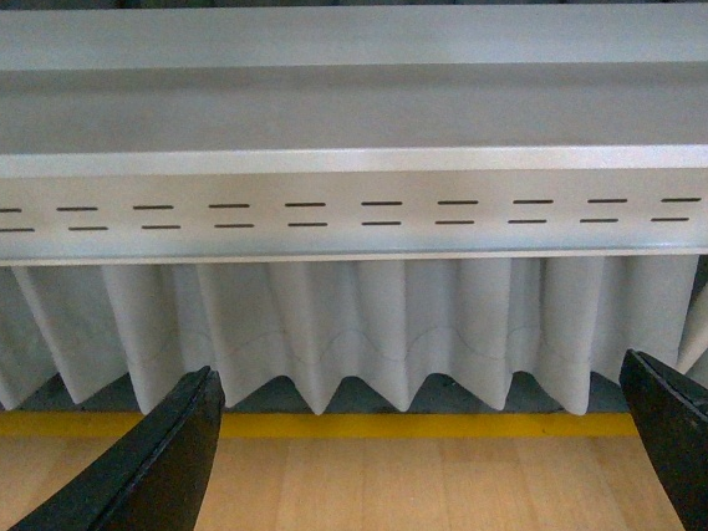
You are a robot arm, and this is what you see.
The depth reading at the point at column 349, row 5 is fifty-three centimetres.
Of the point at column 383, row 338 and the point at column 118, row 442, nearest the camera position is the point at column 118, row 442.
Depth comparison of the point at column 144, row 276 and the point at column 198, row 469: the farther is the point at column 144, row 276.
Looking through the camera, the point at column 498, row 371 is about seventy-four centimetres away.
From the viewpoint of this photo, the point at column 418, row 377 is seventy-six centimetres away.
